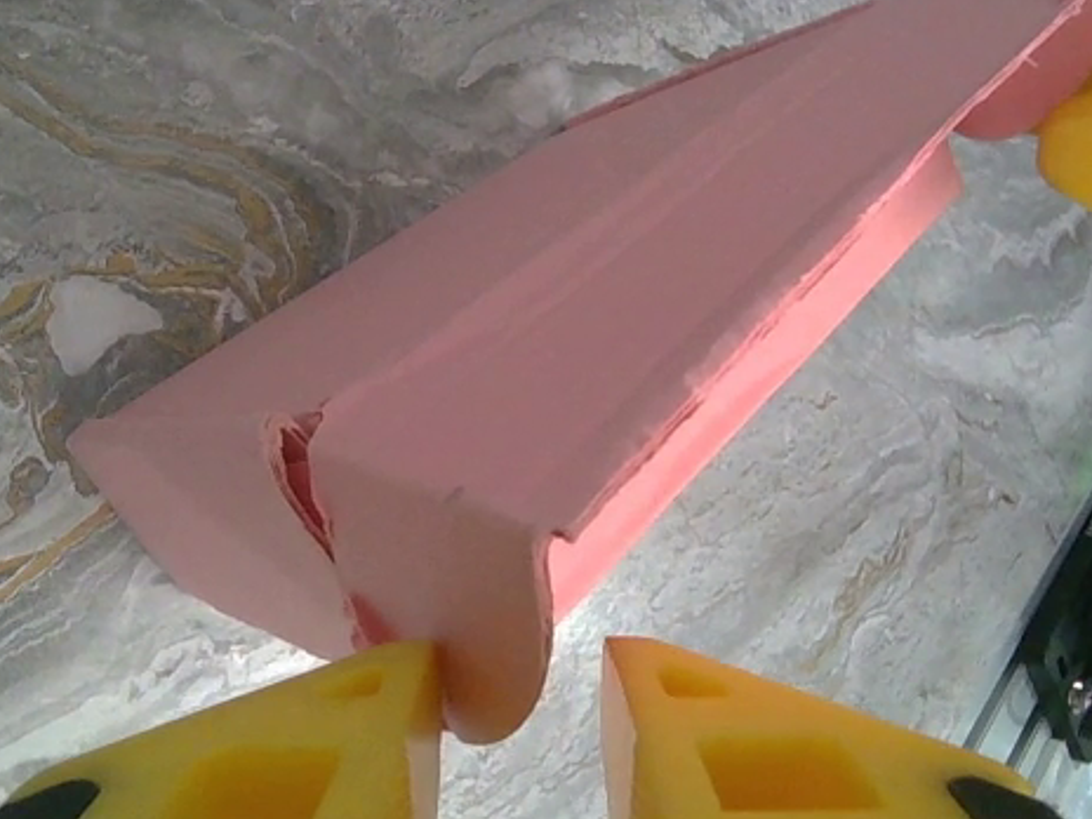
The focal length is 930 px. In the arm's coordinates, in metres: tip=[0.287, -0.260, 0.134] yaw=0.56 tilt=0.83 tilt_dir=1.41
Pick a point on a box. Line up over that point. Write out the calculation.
Box: pixel (636, 321)
Spot straight below the gripper: (517, 692)
Gap right in the picture ≈ 0.010 m
Gap up in the picture ≈ 0.039 m
Picture right, in the arm's axes = (cos(yaw), sin(yaw)) = (cos(0.56), sin(0.56)) = (0.847, 0.531)
Picture up, in the arm's axes = (-sin(yaw), cos(yaw)) = (-0.531, 0.847)
Move = gap right × picture right + gap up × picture up = 0.010 × (0.847, 0.531) + 0.039 × (-0.531, 0.847) = (-0.012, 0.038) m
Goal = tip + move = (0.287, -0.260) + (-0.012, 0.038) = (0.275, -0.222) m
Length of the move = √((-0.012)² + 0.038²) = 0.040 m
Lined up before moving (within 0.02 m)? 0.040 ≥ 0.02, so no
